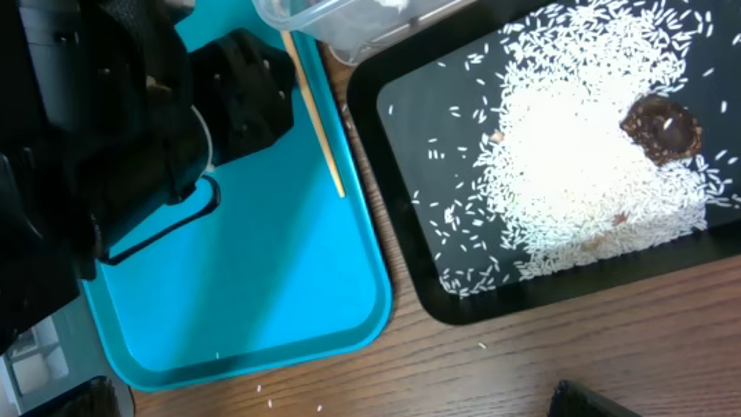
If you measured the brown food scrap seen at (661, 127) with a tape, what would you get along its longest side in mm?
43 millimeters

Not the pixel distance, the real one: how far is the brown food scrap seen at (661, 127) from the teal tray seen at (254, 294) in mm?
311 millimeters

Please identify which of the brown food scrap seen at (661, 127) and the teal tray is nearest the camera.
the brown food scrap

